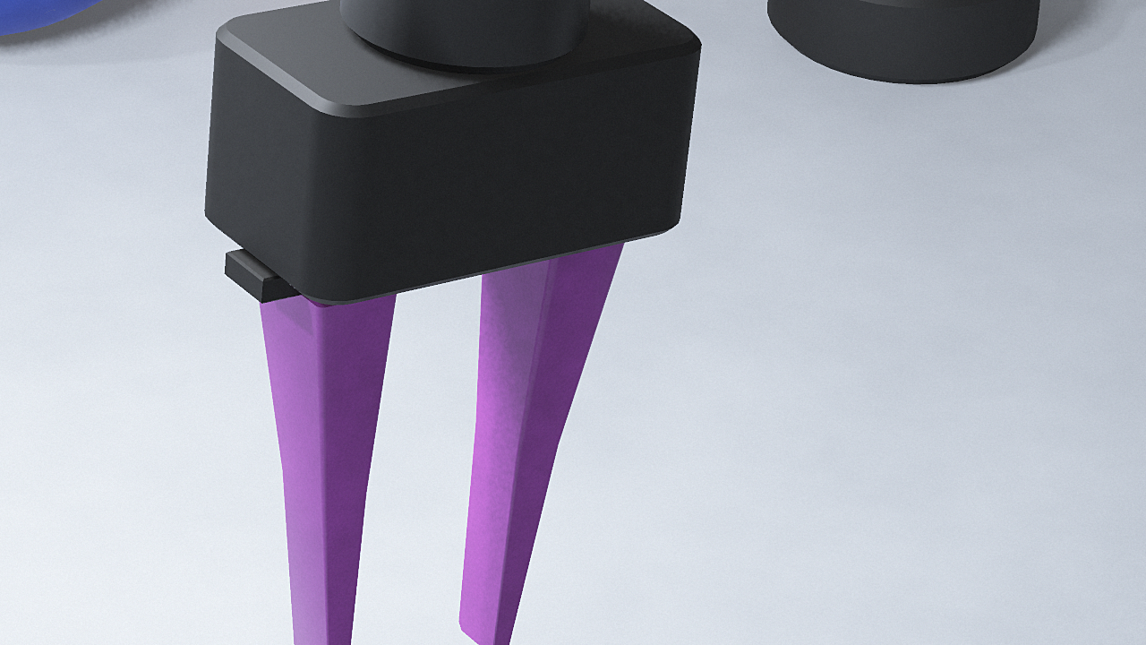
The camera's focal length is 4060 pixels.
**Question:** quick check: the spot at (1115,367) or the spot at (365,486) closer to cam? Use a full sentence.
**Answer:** Between the spot at (1115,367) and the spot at (365,486), the one that comes first in depth is the spot at (365,486).

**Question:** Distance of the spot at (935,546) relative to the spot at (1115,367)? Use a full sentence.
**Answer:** From the spot at (1115,367) to the spot at (935,546) it is 4.6 inches.

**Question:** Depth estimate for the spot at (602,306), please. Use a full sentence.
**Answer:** From the lens, the spot at (602,306) is about 36.0 inches away.

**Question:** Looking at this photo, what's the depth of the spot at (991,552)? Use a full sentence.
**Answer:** The z-distance from the camera to the spot at (991,552) is 45.1 inches.

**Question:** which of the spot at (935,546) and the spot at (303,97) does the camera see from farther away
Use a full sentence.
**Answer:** Between the spot at (935,546) and the spot at (303,97), the object deeper in the scene is the spot at (935,546).

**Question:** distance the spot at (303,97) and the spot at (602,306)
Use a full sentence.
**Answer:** The spot at (602,306) lies at a distance from the spot at (303,97) of about 4.3 inches.

